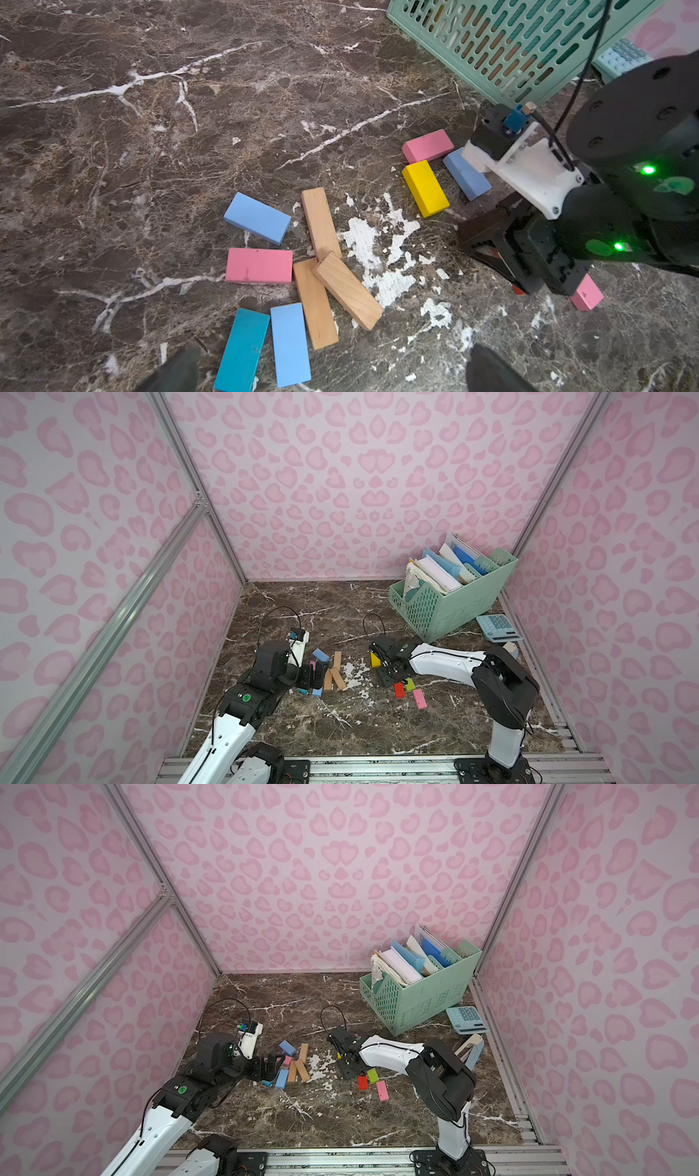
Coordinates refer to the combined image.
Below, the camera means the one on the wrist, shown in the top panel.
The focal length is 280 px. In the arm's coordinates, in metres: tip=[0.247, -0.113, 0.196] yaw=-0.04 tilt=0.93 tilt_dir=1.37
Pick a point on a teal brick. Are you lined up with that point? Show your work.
Teal brick: at (241, 351)
Going straight down, the gripper lands at: (292, 350)
Gap right in the image ≈ -0.043 m
Gap up in the image ≈ -0.001 m
Image right, in the arm's axes = (cos(yaw), sin(yaw)) = (cos(-0.04), sin(-0.04)) = (0.999, -0.040)
Image up, in the arm's axes = (-sin(yaw), cos(yaw)) = (0.040, 0.999)
Move = gap right * image right + gap up * image up = -0.043 * (0.999, -0.040) + (-0.001) * (0.040, 0.999) = (-0.043, 0.001) m
Target = tip + move = (0.247, -0.113) + (-0.043, 0.001) = (0.204, -0.112) m
Distance to move = sqrt((-0.043)^2 + 0.001^2) = 0.043 m
Lined up (within 0.02 m)? 0.043 >= 0.02, so no
